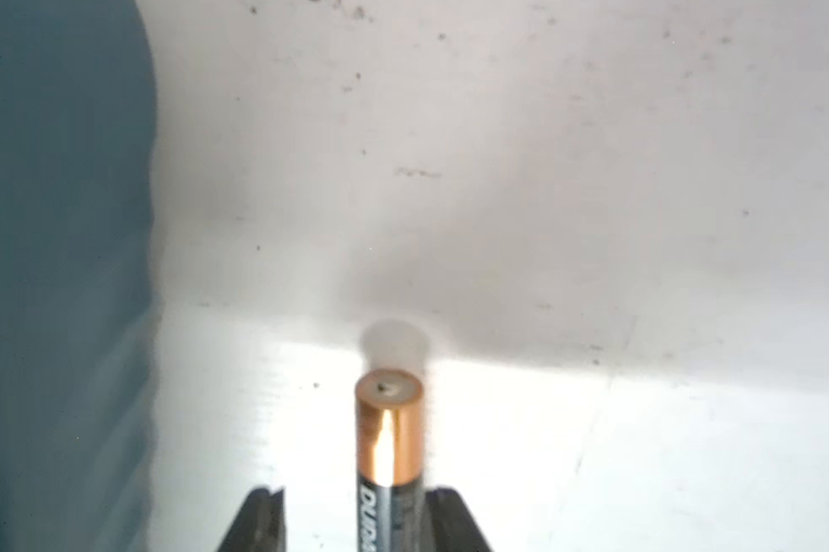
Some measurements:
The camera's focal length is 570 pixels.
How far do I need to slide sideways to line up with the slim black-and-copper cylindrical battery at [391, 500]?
10 millimetres right
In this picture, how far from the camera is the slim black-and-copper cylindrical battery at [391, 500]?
about 110 millimetres
